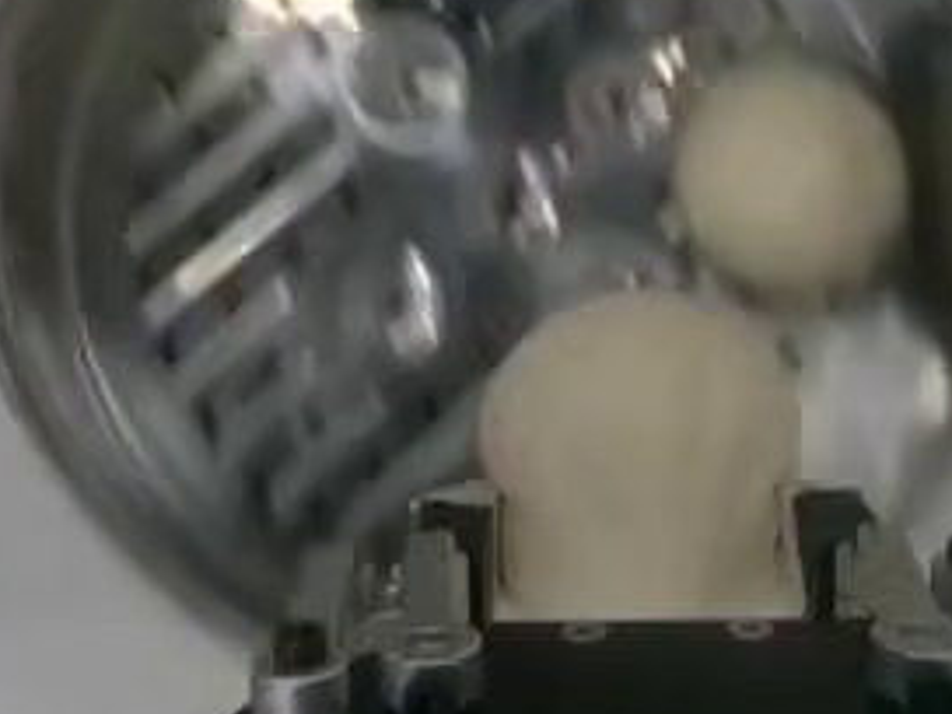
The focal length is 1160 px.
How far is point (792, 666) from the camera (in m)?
0.15
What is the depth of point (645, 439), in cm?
22.6
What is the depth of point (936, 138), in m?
0.36
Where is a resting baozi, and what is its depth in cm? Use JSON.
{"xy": [785, 180], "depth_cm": 35.0}
